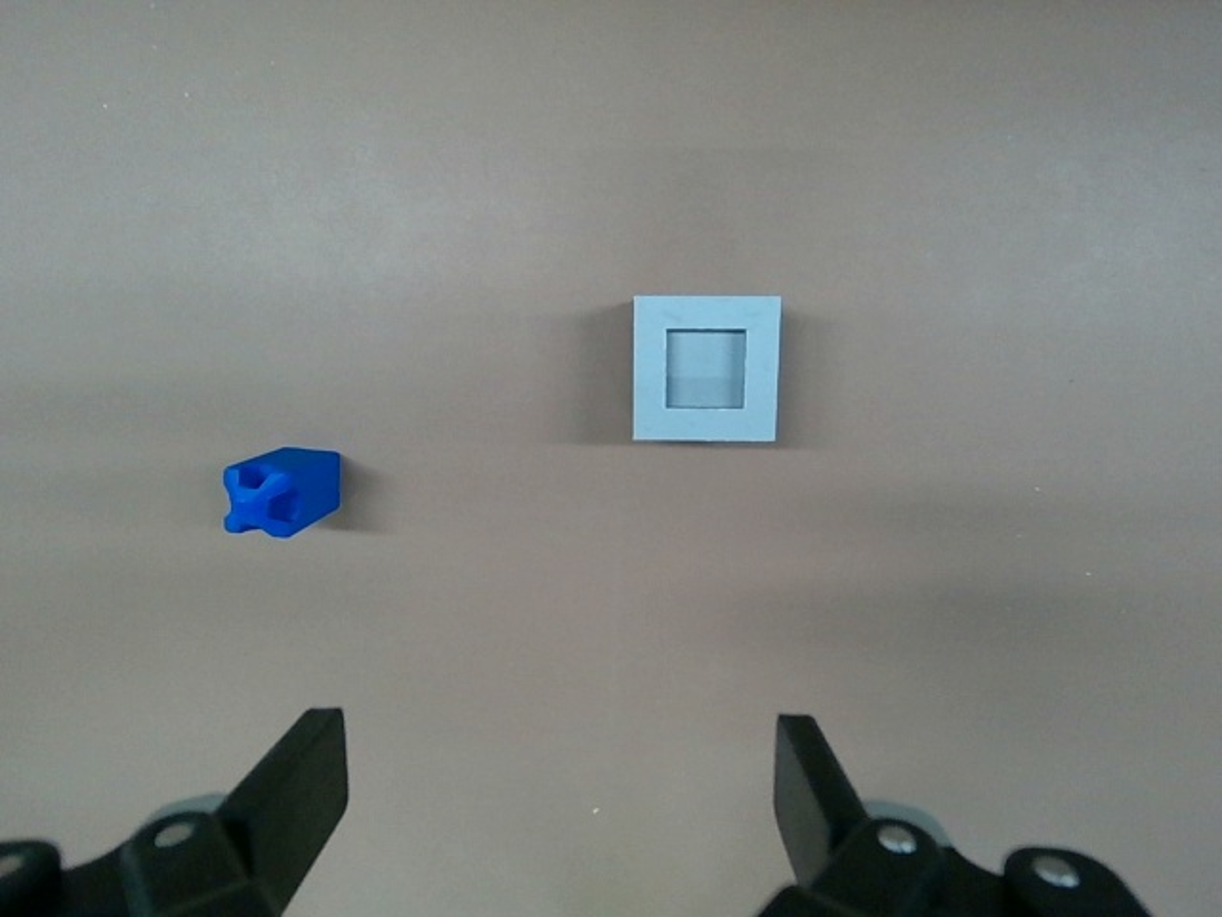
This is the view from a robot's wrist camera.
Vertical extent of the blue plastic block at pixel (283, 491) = 8.9 centimeters
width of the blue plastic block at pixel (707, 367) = 8.9 centimeters
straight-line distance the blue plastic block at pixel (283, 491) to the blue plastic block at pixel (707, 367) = 28.9 centimeters
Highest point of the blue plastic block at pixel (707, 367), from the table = 8.1 centimeters
